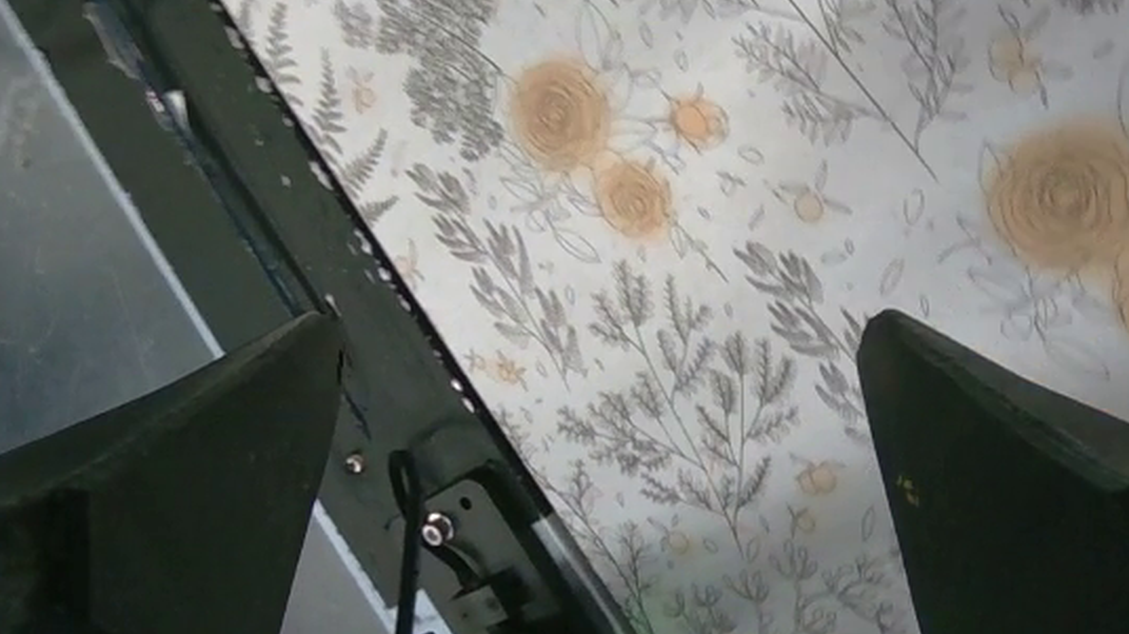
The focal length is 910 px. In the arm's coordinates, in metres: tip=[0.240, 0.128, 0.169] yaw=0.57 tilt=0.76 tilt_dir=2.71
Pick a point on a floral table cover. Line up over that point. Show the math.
Floral table cover: at (790, 15)
Going straight down, the gripper lands at: (842, 154)
Error right in the image ≈ -0.019 m
Error up in the image ≈ 0.044 m
Image right, in the arm's axes = (cos(yaw), sin(yaw)) = (cos(0.57), sin(0.57)) = (0.842, 0.540)
Image up, in the arm's axes = (-sin(yaw), cos(yaw)) = (-0.540, 0.842)
Move = error right × image right + error up × image up = -0.019 × (0.842, 0.540) + 0.044 × (-0.540, 0.842) = (-0.040, 0.027) m
New position = tip + move = (0.240, 0.128) + (-0.040, 0.027) = (0.200, 0.155) m
Distance to move = √((-0.040)² + 0.027²) = 0.048 m
Lined up before moving (within 0.02 m)? 0.048 ≥ 0.02, so no
